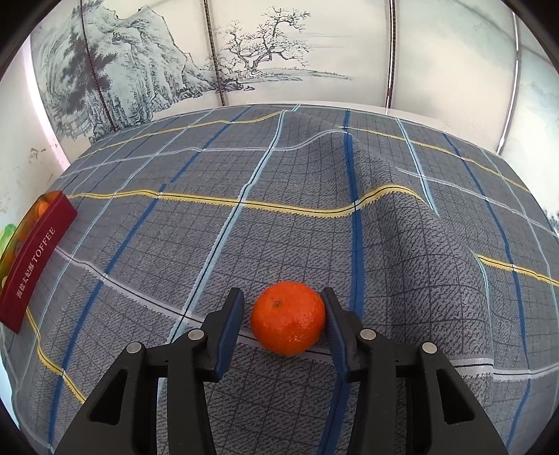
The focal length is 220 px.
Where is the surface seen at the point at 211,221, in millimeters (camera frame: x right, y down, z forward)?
(-60, -13, 180)

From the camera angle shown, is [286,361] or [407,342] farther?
[286,361]

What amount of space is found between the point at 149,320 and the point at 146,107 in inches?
30.37

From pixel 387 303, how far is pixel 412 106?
60.8cm

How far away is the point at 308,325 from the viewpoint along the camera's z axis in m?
0.09

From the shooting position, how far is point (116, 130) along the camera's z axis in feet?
1.98

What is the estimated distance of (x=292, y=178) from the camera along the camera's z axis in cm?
21.0

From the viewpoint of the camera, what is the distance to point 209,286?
5.44 inches

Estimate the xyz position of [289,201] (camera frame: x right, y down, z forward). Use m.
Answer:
(0.008, -0.031, 0.187)

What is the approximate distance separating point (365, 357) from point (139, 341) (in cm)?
13.9

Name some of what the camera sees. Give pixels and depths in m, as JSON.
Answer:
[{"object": "tangerine", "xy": [288, 317], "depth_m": 0.092}, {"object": "plaid cloth", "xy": [314, 182], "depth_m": 0.201}]

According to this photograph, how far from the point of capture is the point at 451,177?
20.5cm

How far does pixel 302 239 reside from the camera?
15.9cm

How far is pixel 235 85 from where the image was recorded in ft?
1.69

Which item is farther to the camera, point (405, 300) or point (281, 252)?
point (281, 252)

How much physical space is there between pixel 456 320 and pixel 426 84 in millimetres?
636

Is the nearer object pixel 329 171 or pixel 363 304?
pixel 363 304

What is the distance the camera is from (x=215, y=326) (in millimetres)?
81
